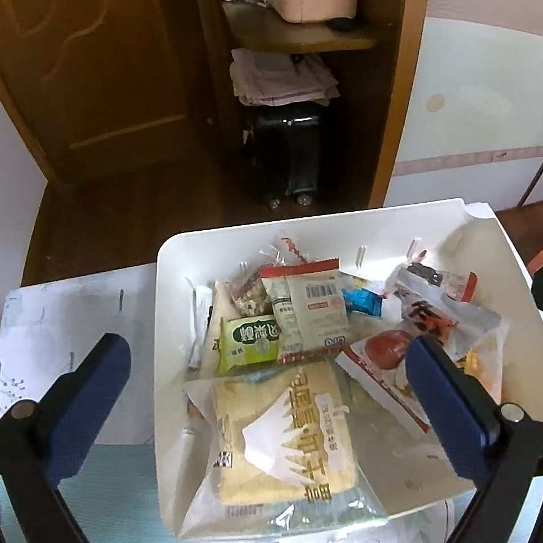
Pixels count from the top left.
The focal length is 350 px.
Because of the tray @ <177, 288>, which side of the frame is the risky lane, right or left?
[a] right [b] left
b

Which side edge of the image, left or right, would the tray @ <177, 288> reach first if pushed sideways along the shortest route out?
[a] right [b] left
b

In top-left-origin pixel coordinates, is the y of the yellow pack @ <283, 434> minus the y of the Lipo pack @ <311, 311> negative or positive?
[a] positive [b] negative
a

